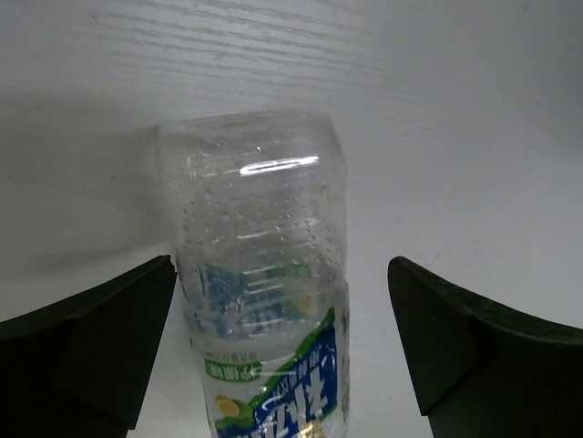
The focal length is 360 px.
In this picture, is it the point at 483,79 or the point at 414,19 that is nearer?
the point at 414,19

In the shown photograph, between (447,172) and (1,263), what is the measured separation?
227 millimetres

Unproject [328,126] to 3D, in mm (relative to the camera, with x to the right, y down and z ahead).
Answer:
(17, -48, 174)

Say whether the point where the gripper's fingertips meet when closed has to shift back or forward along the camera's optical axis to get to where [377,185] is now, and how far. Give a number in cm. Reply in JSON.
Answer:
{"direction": "forward", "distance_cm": 4.9}

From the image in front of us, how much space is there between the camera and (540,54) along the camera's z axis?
0.214 meters

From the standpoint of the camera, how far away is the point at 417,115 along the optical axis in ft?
0.634

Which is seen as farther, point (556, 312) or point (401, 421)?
point (556, 312)

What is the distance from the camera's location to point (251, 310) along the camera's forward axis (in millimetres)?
131

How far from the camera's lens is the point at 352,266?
0.693 feet

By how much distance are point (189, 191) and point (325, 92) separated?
3.09 inches

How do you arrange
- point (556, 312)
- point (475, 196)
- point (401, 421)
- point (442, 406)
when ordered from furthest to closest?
1. point (556, 312)
2. point (401, 421)
3. point (475, 196)
4. point (442, 406)

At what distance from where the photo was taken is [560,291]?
12.72 inches

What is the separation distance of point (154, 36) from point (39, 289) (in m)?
0.112

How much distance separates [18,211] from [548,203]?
329mm

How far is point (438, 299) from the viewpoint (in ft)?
0.319

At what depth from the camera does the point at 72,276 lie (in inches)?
5.93

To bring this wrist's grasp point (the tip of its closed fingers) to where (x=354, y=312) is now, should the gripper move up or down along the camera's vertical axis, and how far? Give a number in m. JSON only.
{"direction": "down", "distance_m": 0.039}

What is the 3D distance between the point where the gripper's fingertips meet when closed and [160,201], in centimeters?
5.9

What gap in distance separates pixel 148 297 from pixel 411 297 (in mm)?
91

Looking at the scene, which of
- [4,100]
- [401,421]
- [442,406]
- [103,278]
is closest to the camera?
[442,406]

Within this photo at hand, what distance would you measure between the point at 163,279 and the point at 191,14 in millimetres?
103

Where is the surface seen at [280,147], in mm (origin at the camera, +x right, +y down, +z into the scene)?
(-6, -35, 164)

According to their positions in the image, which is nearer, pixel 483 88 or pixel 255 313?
pixel 255 313

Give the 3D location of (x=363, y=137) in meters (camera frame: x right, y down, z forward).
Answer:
(0.036, -0.045, 0.184)

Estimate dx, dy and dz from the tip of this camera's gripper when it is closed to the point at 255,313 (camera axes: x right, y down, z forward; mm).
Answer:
(-8, 17, -18)

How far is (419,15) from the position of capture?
0.570ft

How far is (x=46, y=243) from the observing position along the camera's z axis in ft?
0.468
